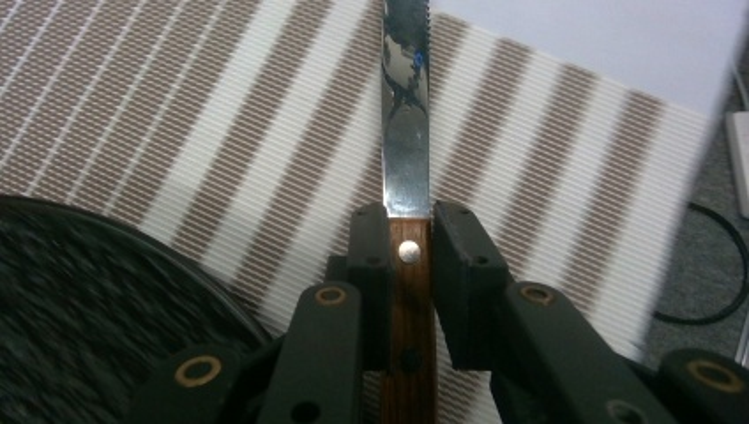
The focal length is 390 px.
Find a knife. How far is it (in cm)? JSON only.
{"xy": [407, 133], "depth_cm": 9.8}
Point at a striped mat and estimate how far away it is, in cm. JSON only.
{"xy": [219, 133], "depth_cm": 12.4}
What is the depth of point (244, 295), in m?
0.115
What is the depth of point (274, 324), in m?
0.114
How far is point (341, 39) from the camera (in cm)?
12.9
